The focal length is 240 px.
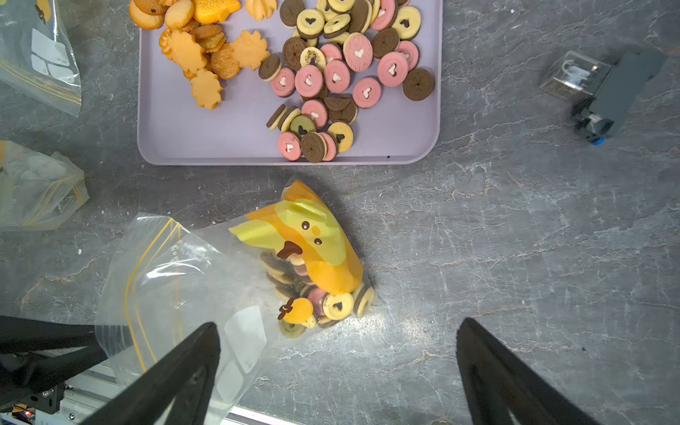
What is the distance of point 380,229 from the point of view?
26.8 centimetres

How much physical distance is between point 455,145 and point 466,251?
105 millimetres

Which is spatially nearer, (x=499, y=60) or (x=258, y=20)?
(x=499, y=60)

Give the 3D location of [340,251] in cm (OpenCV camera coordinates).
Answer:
(0.6, 4.1, 22.8)

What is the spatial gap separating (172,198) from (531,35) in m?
0.456

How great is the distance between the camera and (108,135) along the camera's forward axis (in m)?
0.352

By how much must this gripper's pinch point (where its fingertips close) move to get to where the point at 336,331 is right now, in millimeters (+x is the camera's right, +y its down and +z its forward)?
(2, 87, 183)

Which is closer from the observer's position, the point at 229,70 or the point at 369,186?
the point at 369,186

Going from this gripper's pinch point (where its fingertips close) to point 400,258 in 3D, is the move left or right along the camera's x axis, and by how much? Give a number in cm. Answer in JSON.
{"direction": "right", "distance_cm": 7.2}

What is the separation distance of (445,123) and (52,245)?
592 mm

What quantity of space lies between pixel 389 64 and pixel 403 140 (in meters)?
0.072

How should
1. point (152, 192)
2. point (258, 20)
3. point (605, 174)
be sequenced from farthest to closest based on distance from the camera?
point (152, 192)
point (258, 20)
point (605, 174)

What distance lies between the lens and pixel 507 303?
242 mm

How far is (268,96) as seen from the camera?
0.294m

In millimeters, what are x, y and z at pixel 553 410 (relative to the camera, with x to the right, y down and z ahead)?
(53, 46, 57)

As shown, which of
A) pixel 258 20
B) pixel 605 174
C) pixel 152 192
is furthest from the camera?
pixel 152 192

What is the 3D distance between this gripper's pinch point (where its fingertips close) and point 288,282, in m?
0.157

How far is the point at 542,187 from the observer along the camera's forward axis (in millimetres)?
236

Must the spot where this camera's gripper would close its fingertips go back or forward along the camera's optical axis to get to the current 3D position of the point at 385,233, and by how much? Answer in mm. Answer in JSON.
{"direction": "forward", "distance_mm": 172}

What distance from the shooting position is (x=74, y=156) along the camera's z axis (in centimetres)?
36.6

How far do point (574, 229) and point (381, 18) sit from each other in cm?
27.6

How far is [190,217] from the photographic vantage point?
32.0 centimetres

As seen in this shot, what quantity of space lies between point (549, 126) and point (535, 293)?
0.508 ft

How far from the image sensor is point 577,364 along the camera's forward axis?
9.02 inches

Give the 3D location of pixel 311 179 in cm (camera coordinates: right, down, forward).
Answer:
(-2.7, -2.9, 28.6)

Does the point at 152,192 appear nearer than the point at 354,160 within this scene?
No

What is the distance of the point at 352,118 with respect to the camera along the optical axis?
0.864 feet
